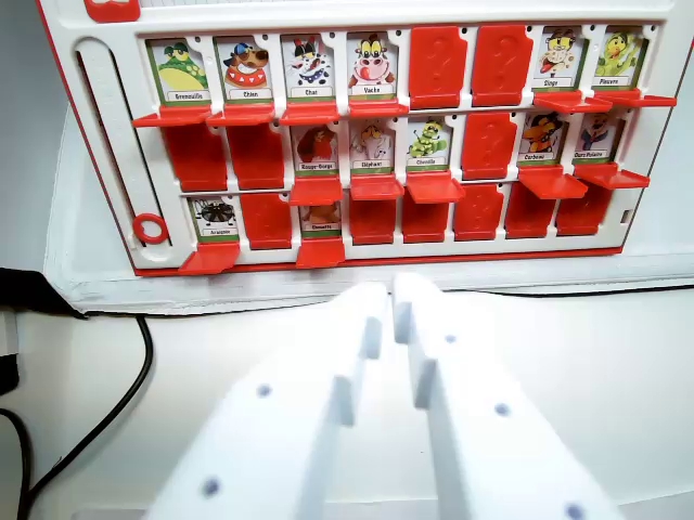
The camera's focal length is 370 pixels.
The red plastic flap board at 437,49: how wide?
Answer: About 1.1 inches
